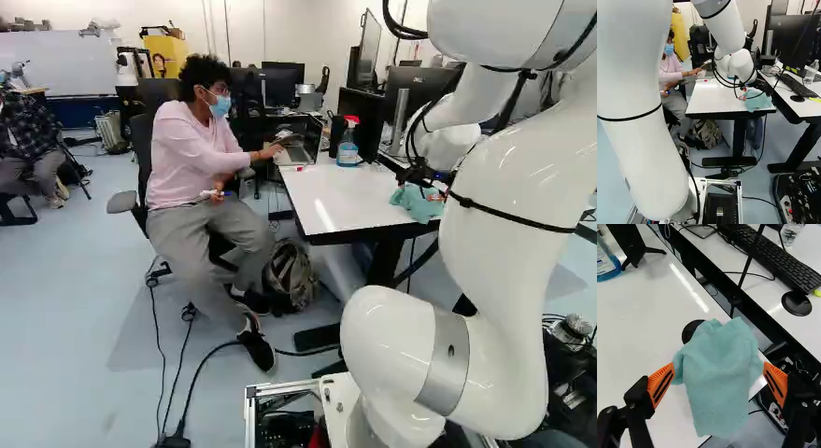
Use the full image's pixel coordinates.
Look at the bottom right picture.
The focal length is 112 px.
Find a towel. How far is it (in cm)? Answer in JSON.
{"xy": [719, 378], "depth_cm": 16.9}
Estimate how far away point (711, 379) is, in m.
0.167
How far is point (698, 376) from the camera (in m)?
0.169
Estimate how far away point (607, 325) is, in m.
0.280
